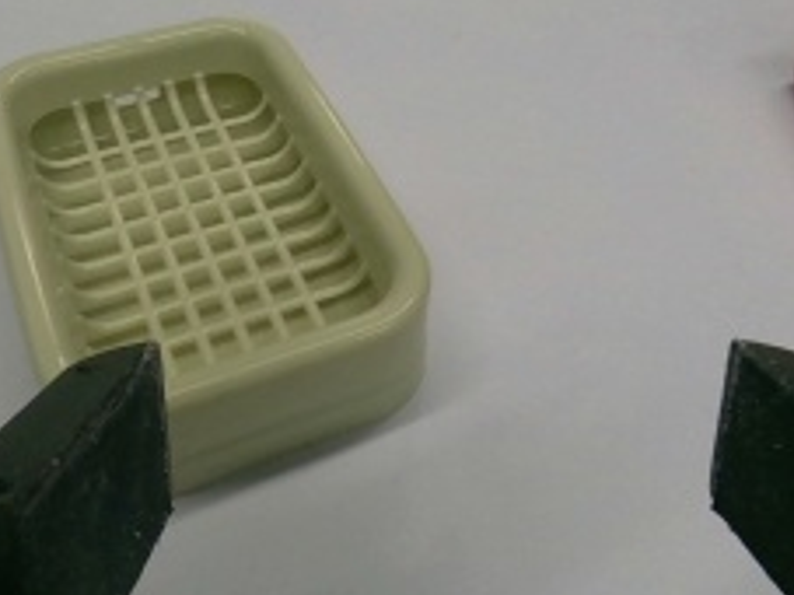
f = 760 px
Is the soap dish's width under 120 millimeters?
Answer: Yes
